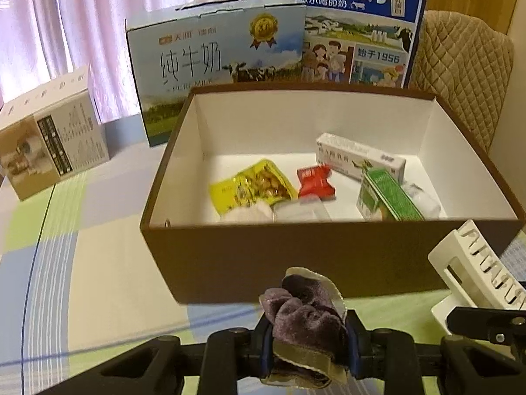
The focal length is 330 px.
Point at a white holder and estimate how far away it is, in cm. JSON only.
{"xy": [477, 279], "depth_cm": 16.1}
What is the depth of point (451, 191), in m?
0.408
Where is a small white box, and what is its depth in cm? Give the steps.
Position in the image: (348, 157)
Opposite edges: (353, 177), (364, 144)
Span in the image = √((364 - 353)² + (177 - 144)²) = 35 px
Actual span ≈ 4.8 cm
Depth = focal length × actual span / span in the image = 330 × 4.8 / 35 = 45.3 cm
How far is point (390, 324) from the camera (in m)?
0.318
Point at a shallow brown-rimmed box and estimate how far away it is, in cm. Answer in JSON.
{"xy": [227, 127], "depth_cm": 42.8}
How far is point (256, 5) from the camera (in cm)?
39.1
